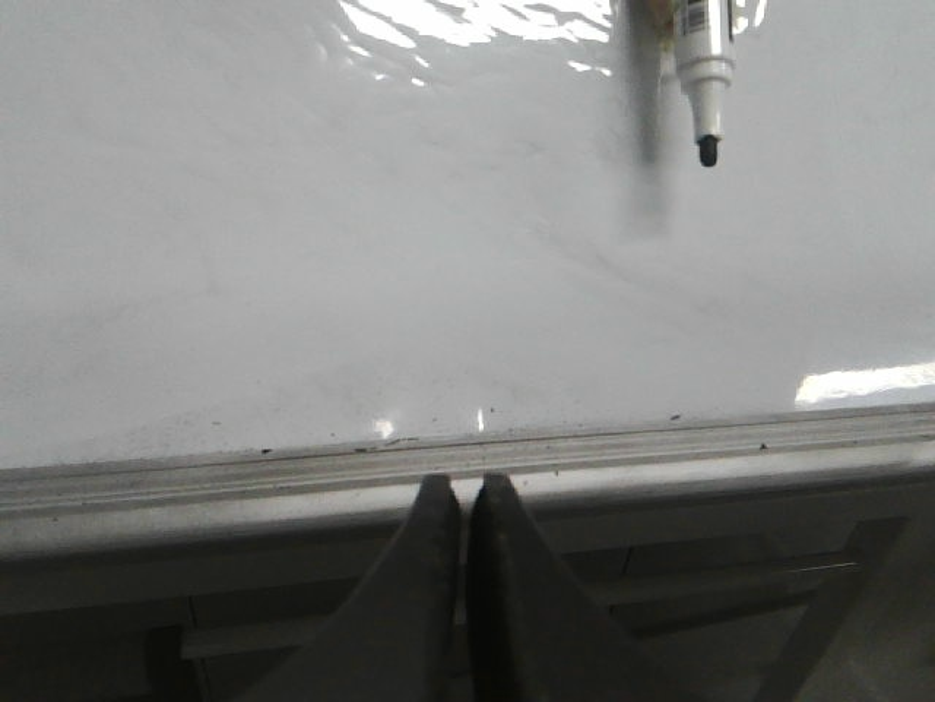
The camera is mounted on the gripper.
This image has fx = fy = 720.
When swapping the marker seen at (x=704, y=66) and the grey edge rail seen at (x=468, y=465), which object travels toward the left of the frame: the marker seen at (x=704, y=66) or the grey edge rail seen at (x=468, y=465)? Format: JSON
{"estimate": "the marker"}
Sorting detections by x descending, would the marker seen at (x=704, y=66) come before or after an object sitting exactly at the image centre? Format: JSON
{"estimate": "before"}
